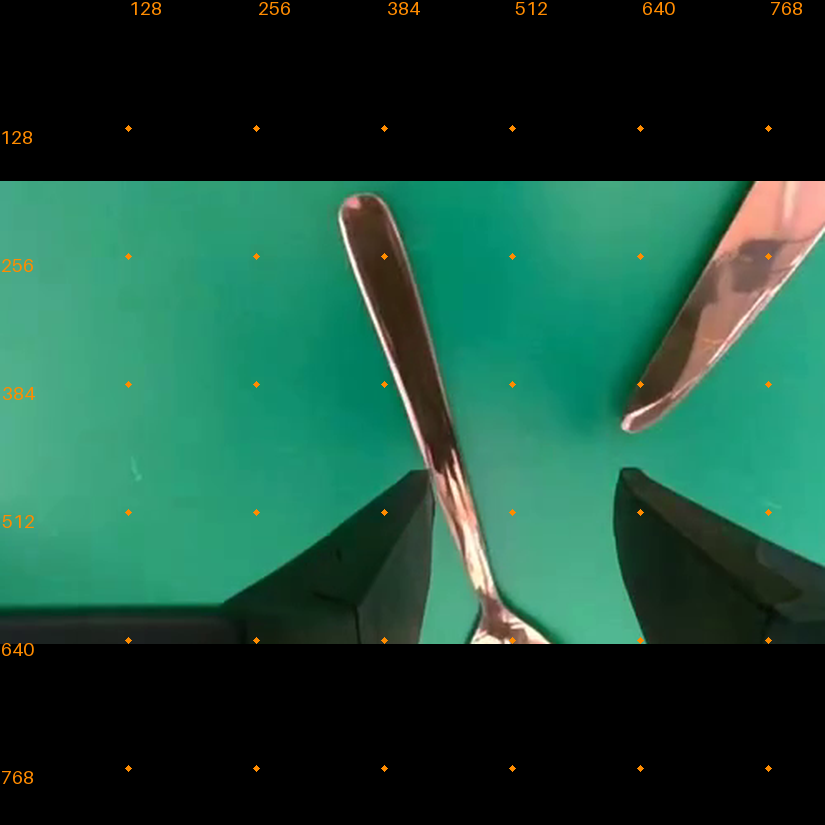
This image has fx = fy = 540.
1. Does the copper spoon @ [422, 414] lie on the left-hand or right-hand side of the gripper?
The copper spoon @ [422, 414]? left.
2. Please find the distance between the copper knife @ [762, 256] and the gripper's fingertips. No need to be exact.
I'd put it at 69 mm.
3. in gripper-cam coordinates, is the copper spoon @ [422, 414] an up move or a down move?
Move the hand up.
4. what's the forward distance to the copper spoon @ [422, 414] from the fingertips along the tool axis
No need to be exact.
The copper spoon @ [422, 414]: 12 mm.
